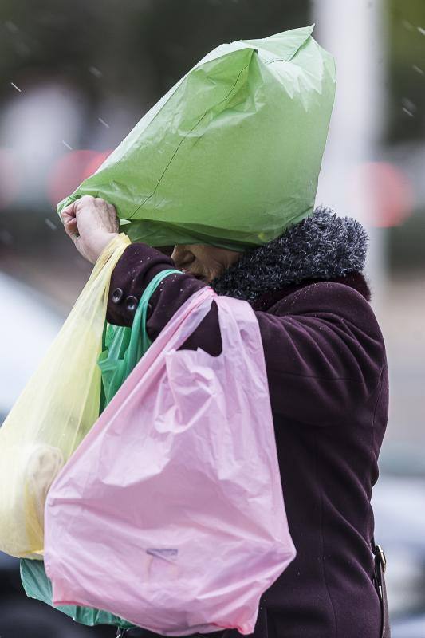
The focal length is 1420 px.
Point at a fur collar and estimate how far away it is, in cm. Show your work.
Location: (299, 257)
Endpoints: (213, 288), (366, 234)
Size in the image = sqrt((366 - 213)**2 + (288 - 234)**2) = 162 px
Real size ~ 27.2 cm
Depth = focal length * real size / size in the image = 1420 * 27.2 / 162 = 238.4 cm
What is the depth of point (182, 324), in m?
2.151
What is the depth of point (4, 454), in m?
2.340
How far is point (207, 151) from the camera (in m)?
2.316
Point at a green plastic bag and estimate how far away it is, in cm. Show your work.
Location: (113, 377)
Endpoints: (59, 610), (161, 272)
Size in the image = sqrt((161 - 59)**2 + (610 - 272)**2) = 353 px
Real size ~ 59.6 cm
Depth = focal length * real size / size in the image = 1420 * 59.6 / 353 = 239.8 cm
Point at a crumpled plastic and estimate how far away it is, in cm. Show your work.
Location: (176, 488)
Endpoints: (138, 624), (229, 299)
Size in the image = sqrt((229 - 138)**2 + (624 - 299)**2) = 337 px
Real size ~ 49.9 cm
Depth = focal length * real size / size in the image = 1420 * 49.9 / 337 = 210.3 cm
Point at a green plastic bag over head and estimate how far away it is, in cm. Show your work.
Location: (225, 148)
Endpoints: (127, 227), (332, 62)
Size in the image = sqrt((332 - 127)**2 + (227 - 62)**2) = 263 px
Real size ~ 43.7 cm
Depth = focal length * real size / size in the image = 1420 * 43.7 / 263 = 235.9 cm
